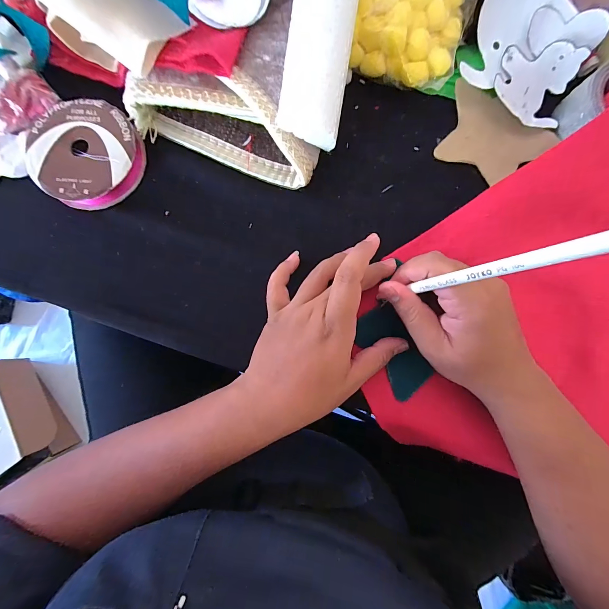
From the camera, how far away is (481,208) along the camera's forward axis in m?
0.262

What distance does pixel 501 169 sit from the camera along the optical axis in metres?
0.281

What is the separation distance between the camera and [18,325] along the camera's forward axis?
79.9cm

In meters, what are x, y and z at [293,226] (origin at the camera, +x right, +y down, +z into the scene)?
(-0.011, -0.072, 0.279)

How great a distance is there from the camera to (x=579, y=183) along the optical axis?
0.816 ft

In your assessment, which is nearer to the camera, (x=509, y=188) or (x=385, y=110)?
(x=509, y=188)

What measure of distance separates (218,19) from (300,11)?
68 millimetres

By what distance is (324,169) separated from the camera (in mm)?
284

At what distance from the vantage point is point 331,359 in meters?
0.222

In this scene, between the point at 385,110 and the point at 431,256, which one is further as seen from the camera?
the point at 385,110

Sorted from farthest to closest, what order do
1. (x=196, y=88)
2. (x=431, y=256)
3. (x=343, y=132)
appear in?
(x=343, y=132), (x=196, y=88), (x=431, y=256)

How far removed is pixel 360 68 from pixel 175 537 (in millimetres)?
418

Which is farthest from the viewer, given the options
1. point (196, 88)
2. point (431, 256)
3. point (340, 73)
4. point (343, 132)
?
point (343, 132)

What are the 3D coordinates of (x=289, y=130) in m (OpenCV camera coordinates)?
(-0.013, -0.142, 0.246)

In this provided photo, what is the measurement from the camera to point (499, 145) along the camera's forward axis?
0.284 meters

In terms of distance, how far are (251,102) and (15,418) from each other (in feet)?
2.702

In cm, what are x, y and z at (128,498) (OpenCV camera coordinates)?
(-13.1, 14.4, 22.2)

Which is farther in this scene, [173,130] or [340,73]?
[173,130]

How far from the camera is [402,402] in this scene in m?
0.270

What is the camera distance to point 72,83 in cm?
27.9

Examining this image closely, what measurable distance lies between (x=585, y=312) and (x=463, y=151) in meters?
0.182

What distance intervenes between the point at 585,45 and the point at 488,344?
292 mm

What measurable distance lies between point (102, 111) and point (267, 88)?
5.97 inches
